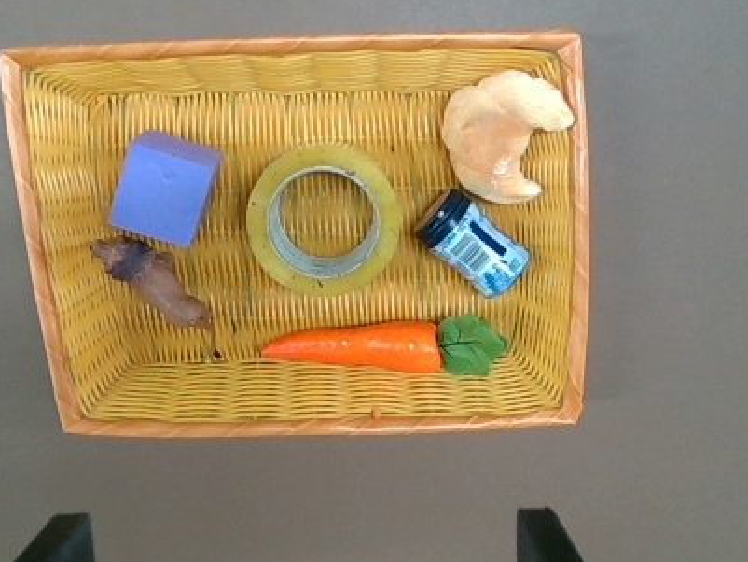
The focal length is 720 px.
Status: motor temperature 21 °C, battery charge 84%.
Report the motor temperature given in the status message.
21 °C
how much do i slide the jaws over and up or down so they're lined up on the small blue-labelled can located at (x=474, y=239)
(in centimetres) A rough figure will do.
Right by 10 centimeters, up by 3 centimeters
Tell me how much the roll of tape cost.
I can't tell the tape's price from a photo.
Left/right offset of the purple cube located at (x=163, y=189) with respect to the end effector in centimetres? A rough figure will do.
Left by 12 centimeters
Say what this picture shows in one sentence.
A yellow woven basket on a grey surface holds a handful of assorted objects, including a roll of tape, a carrot and a croissant.
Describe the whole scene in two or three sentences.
A rectangular yellow wicker basket with an orange-brown rim sits on a plain grey surface, seen from above. Inside are a purple block, a brown toy animal, a roll of tape, a croissant, a small blue container with a dark lid, and a carrot with a green leafy top. Two dark gripper tips show at the bottom edge of the view.
How far away along the pointing direction is the purple cube located at (x=163, y=189) from the gripper fingertips in centimetres? A rough figure will do.
35 centimeters
